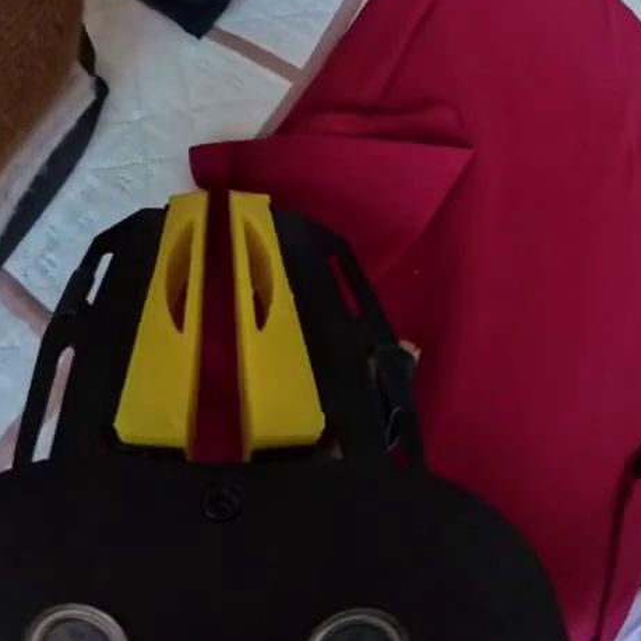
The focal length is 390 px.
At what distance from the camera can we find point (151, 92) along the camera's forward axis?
0.163 meters

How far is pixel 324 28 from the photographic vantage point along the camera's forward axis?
0.641 ft

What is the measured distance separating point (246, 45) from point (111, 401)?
7.99 inches

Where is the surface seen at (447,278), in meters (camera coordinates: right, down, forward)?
(0.066, -0.019, 0.204)

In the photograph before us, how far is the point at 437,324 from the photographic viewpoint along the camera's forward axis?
201mm

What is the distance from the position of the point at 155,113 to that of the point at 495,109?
0.203m

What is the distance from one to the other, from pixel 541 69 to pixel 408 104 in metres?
0.148

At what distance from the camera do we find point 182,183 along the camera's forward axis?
165mm

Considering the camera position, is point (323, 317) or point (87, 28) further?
point (87, 28)

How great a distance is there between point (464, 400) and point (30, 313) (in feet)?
0.695

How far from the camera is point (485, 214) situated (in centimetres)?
21.1

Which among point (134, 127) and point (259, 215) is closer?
point (259, 215)

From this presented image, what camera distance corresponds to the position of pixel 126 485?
2.09 inches

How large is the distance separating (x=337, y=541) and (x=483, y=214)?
0.198 m

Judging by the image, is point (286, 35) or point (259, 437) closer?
point (259, 437)

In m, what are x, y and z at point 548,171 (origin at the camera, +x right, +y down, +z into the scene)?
(0.155, -0.083, 0.230)

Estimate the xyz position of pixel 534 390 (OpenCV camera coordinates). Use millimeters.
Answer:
(120, 44, 214)

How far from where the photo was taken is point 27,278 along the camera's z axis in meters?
0.142

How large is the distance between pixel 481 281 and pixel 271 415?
16.7 cm

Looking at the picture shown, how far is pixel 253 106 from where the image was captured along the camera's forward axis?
17.9cm

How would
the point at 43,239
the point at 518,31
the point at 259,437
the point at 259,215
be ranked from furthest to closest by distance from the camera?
the point at 518,31
the point at 43,239
the point at 259,215
the point at 259,437

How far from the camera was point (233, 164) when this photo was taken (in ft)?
0.540

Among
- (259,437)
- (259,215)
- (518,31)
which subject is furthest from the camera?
(518,31)
